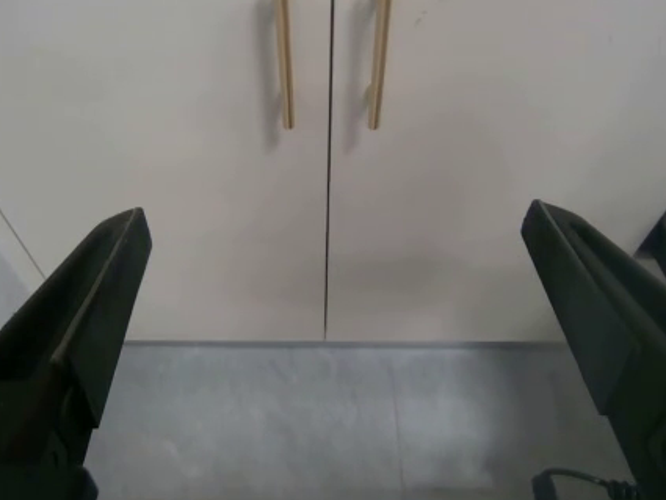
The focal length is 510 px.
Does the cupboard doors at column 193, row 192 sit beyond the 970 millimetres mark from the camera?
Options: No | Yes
No
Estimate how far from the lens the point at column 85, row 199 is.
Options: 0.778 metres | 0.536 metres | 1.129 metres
0.536 metres
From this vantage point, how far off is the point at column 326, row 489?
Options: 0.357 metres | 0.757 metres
0.757 metres
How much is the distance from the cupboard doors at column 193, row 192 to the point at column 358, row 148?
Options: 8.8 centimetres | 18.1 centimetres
18.1 centimetres
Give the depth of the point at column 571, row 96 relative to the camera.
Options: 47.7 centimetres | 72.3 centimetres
47.7 centimetres
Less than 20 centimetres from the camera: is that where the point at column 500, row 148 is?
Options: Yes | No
No
